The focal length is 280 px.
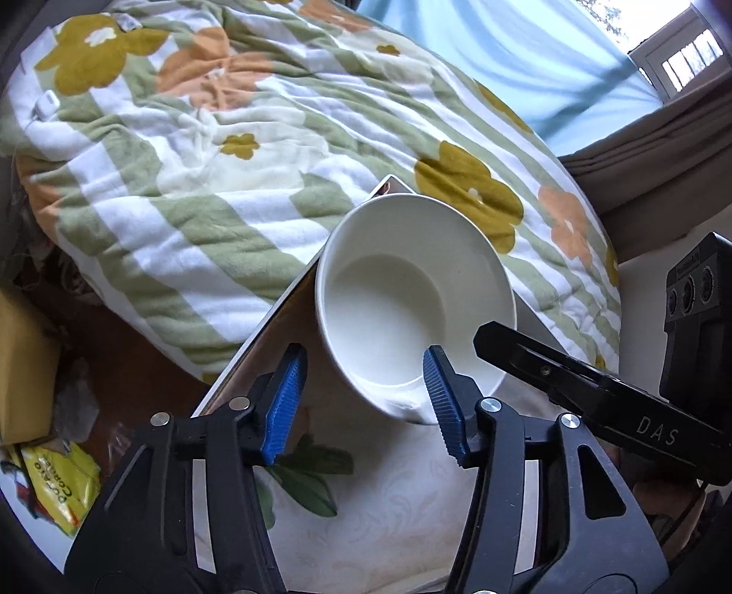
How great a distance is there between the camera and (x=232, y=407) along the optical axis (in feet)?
0.24

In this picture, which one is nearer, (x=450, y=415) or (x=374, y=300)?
(x=450, y=415)

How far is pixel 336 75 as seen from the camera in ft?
1.71

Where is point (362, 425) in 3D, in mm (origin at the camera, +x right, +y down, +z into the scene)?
(-2, 92, 161)

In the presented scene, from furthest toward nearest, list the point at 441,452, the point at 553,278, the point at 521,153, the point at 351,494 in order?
the point at 521,153 > the point at 553,278 > the point at 441,452 > the point at 351,494

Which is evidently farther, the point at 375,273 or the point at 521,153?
the point at 521,153

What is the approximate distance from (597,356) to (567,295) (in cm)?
28.8

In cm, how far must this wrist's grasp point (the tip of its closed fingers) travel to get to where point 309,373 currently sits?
4.8

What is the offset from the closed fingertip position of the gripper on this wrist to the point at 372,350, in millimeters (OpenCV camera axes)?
(4, 7, 31)

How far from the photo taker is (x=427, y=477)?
0.17m

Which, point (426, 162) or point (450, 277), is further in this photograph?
point (426, 162)

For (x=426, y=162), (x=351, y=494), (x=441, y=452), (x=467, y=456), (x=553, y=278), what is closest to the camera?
(x=467, y=456)

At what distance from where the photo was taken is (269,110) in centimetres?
44.7

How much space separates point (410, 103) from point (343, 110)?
19.5 centimetres

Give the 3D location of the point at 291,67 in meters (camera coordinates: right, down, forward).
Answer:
(-0.170, -0.485, 0.492)

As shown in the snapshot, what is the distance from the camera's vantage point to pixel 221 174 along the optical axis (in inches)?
15.00

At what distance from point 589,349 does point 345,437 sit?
0.88m

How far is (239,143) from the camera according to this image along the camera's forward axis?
1.344 feet

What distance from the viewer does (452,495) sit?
0.552ft

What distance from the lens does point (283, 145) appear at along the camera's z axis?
1.417 ft

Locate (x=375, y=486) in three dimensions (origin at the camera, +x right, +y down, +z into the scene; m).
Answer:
(0.007, 0.138, 0.151)

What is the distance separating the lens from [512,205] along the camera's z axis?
622mm

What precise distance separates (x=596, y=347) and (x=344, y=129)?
0.97 meters

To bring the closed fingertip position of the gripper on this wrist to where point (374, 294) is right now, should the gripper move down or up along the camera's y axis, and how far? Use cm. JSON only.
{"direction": "up", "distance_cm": 2.7}

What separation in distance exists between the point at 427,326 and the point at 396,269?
0.04m

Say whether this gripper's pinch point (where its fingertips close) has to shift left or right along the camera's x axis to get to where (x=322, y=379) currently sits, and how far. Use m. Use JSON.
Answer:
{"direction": "left", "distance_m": 0.026}

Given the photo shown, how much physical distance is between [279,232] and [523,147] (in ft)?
2.67
